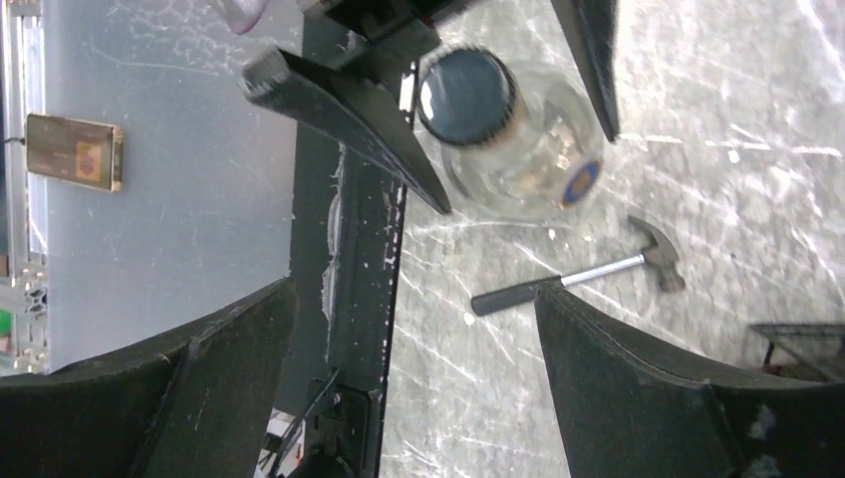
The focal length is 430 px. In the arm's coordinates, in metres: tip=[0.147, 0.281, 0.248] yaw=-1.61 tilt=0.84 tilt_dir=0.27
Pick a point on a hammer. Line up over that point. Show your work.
Hammer: pixel (659, 254)
Where the gripper would land: (514, 237)
Error right in the picture ≈ 0.111 m
Error up in the picture ≈ -0.009 m
Picture right, in the arm's axes = (cos(yaw), sin(yaw)) = (cos(-1.61), sin(-1.61)) = (-0.039, -0.999)
Picture up, in the arm's axes = (-sin(yaw), cos(yaw)) = (0.999, -0.039)
Move = error right × picture right + error up × picture up = 0.111 × (-0.039, -0.999) + (-0.009) × (0.999, -0.039) = (-0.013, -0.111) m
New position = tip + move = (0.147, 0.281) + (-0.013, -0.111) = (0.134, 0.170) m
Distance to move = √((-0.013)² + (-0.111)²) = 0.112 m
Lined up to begin with (within 0.02 m)? 0.112 ≥ 0.02, so no
